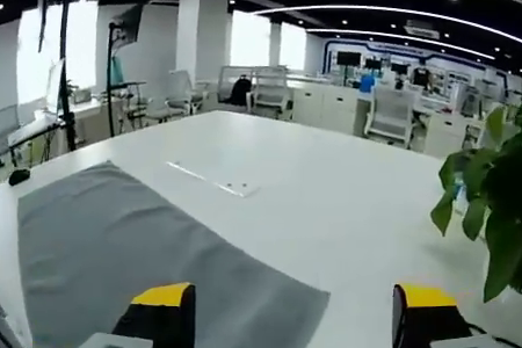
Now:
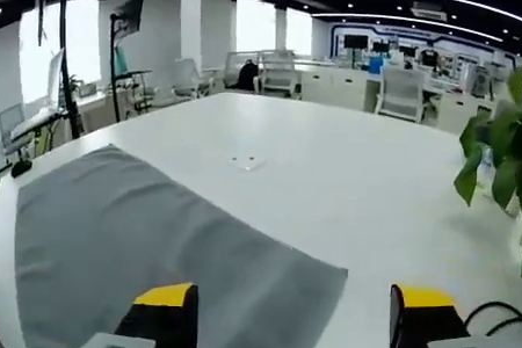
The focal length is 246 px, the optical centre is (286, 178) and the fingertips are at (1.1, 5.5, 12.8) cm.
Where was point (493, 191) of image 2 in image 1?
[463, 226]
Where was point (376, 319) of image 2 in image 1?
[359, 334]
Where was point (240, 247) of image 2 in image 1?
[235, 271]
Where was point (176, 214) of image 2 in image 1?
[176, 237]
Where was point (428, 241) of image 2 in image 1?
[404, 268]
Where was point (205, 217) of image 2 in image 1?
[205, 242]
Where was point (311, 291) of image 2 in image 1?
[297, 311]
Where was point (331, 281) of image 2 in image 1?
[315, 302]
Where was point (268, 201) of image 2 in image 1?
[260, 228]
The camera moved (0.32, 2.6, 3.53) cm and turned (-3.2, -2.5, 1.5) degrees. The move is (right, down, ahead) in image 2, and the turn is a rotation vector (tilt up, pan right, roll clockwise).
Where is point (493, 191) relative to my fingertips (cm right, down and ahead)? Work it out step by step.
Match in image 1: (463, 226)
Lens distortion: too large to triangulate
Depth: about 20.8 cm
Right of the camera: about 23.9 cm
Down from the camera: about 1.6 cm
From the fingertips = (right, down, depth) - fingertips = (23.9, 1.6, 20.8) - (1.1, 5.5, 12.8) = (22.8, -3.9, 8.0) cm
Would the fingertips close on that exact spot? no
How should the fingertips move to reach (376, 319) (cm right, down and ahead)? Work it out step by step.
Match in image 1: (359, 334)
Lens distortion: too large to triangulate
Depth: about 19.0 cm
Right of the camera: about 8.4 cm
Down from the camera: about 13.2 cm
From the fingertips = (right, down, depth) - fingertips = (8.4, 13.2, 19.0) - (1.1, 5.5, 12.8) = (7.3, 7.7, 6.2) cm
Would the fingertips close on that exact spot? no
